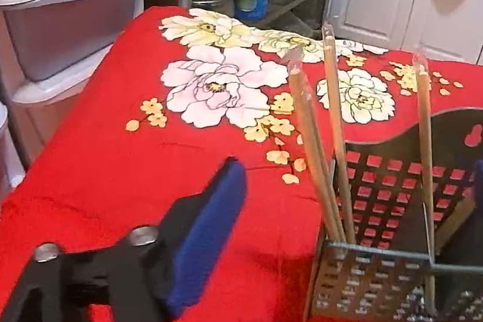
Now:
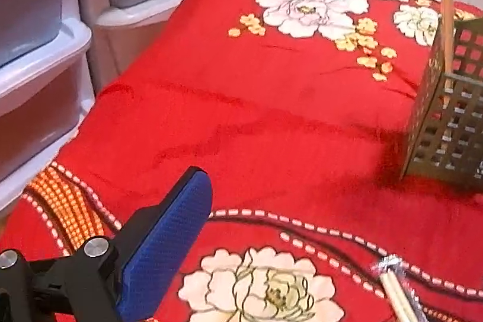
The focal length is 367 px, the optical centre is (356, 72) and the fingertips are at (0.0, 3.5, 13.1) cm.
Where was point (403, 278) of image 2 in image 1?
out of view
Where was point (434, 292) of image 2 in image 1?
out of view
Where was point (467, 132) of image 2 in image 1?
[374, 288]
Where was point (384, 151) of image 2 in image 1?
[286, 289]
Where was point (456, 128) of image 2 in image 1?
[358, 285]
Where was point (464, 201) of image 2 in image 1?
out of view
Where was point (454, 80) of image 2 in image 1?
[347, 250]
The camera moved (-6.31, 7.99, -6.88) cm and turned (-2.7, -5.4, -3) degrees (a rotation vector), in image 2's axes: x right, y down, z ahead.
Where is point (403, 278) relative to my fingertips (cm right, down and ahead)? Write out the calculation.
In image 1: out of view, so can't triangulate
Depth by eye ≈ 21.6 cm
Right of the camera ≈ 3.1 cm
Down from the camera ≈ 13.8 cm
Offset = (right, down, depth) − fingertips = (3.1, 13.8, 21.6) − (0.0, 3.5, 13.1) = (3.1, 10.3, 8.5) cm
Between the fingers? no
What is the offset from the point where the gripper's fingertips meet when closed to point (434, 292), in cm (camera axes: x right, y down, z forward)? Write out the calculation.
In image 1: out of view, so can't triangulate
Depth by eye ≈ 20.8 cm
Right of the camera ≈ 5.1 cm
Down from the camera ≈ 14.6 cm
Offset = (right, down, depth) − fingertips = (5.1, 14.6, 20.8) − (0.0, 3.5, 13.1) = (5.1, 11.1, 7.7) cm
Between the fingers? no
